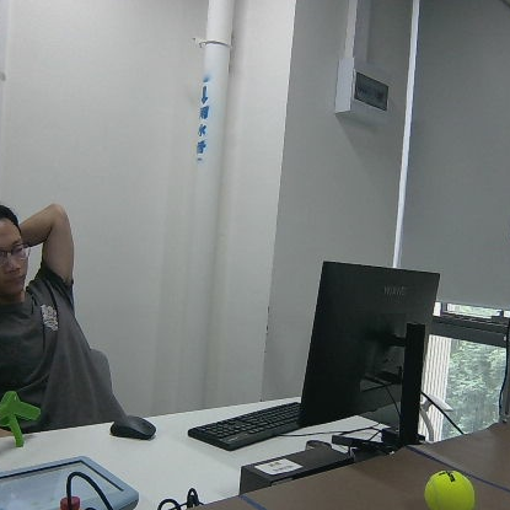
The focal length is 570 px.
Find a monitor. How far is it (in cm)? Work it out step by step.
Location: (366, 305)
Opposite edges: (359, 413), (380, 267)
Size in the image = sqrt((380 - 359)^2 + (413 - 267)^2) = 148 px
Real size ≈ 31.4 cm
Distance from the camera = focal length * real size / size in the image = 570 * 31.4 / 148 = 120.9 cm
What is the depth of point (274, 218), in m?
2.470
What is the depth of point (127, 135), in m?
2.640
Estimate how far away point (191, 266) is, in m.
2.682
